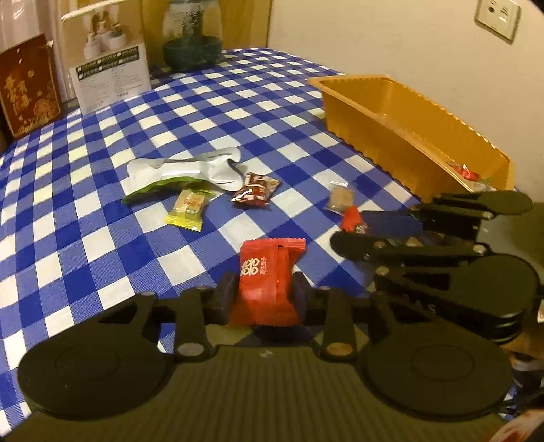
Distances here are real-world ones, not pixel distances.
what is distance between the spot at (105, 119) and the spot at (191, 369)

15.3 inches

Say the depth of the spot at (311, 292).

4.1 inches

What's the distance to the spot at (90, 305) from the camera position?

5.6 inches

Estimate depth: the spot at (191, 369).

2.0 inches

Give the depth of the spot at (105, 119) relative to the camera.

12.3 inches

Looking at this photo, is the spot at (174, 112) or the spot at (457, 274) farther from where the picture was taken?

the spot at (174, 112)

